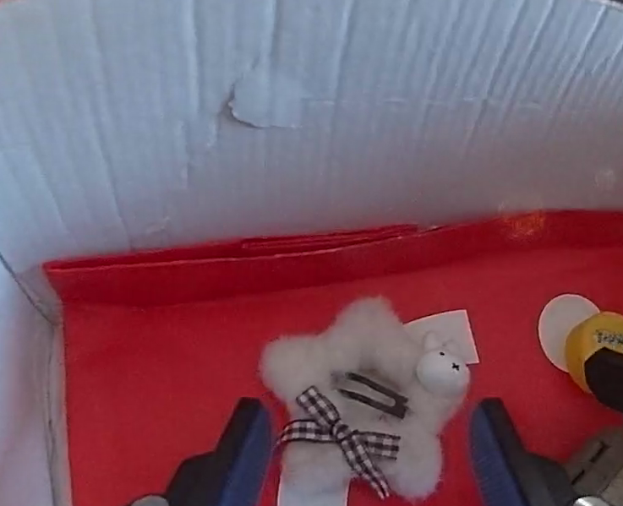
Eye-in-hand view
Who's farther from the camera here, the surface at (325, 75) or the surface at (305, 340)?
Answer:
The surface at (305, 340)
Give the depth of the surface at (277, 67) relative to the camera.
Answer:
About 0.109 m
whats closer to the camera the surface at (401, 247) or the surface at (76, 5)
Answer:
The surface at (76, 5)
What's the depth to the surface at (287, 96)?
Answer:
About 0.116 m
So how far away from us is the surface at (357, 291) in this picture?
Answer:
About 0.179 m
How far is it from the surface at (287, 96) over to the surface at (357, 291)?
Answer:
About 0.082 m
